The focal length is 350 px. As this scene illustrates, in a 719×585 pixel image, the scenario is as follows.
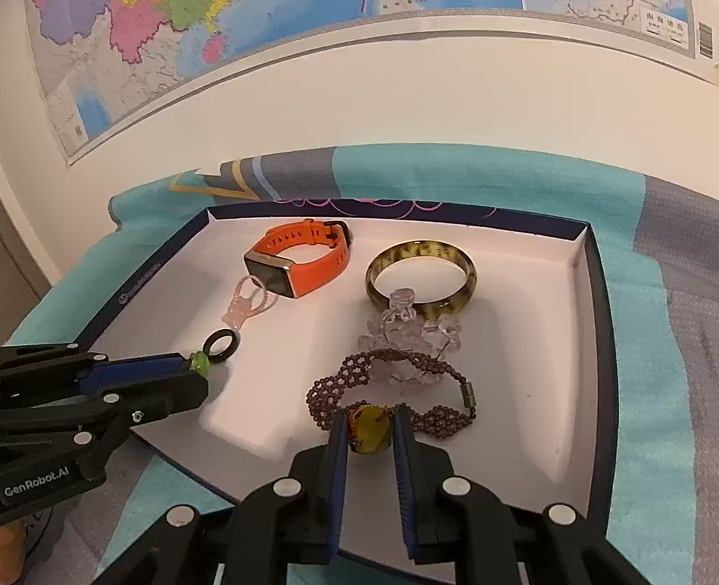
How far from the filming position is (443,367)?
0.439 feet

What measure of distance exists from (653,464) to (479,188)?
21.7cm

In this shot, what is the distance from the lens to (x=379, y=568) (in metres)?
0.089

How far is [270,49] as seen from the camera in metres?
0.252

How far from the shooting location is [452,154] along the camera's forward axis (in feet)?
0.813

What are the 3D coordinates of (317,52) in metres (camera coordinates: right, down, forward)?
(-0.037, -0.206, 0.243)

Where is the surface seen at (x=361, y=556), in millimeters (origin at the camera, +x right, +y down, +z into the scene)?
(0, 90, 94)

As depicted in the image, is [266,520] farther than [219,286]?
No

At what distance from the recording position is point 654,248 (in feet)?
0.652

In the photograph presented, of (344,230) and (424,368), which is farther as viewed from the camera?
(344,230)

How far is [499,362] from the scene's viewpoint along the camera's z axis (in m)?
0.146

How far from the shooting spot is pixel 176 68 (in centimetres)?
28.9

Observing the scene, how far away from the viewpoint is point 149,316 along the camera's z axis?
0.219m

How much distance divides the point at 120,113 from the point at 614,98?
562mm

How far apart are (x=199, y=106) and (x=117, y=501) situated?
1.223ft

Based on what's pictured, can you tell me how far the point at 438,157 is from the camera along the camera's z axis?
253 mm

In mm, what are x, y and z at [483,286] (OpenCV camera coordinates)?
(68, -4, 183)

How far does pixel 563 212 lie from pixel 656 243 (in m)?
0.085

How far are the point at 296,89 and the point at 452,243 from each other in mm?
203

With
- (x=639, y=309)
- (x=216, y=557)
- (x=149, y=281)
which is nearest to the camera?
(x=216, y=557)

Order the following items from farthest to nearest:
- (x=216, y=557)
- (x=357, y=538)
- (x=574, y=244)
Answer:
(x=574, y=244) → (x=357, y=538) → (x=216, y=557)

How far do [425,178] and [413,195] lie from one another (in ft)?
0.062
